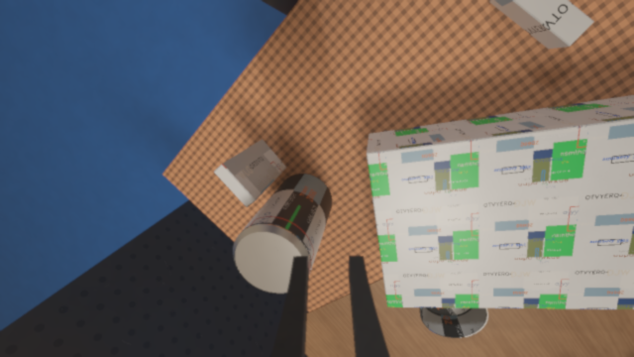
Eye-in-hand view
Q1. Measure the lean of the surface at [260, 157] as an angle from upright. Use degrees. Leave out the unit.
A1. 0

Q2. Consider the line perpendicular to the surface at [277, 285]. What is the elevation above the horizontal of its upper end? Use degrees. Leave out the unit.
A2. 90

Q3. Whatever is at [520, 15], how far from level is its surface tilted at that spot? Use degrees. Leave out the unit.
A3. 90

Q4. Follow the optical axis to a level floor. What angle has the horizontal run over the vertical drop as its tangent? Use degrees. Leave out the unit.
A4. 24

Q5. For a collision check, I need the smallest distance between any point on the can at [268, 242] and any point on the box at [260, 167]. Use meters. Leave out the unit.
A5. 0.01

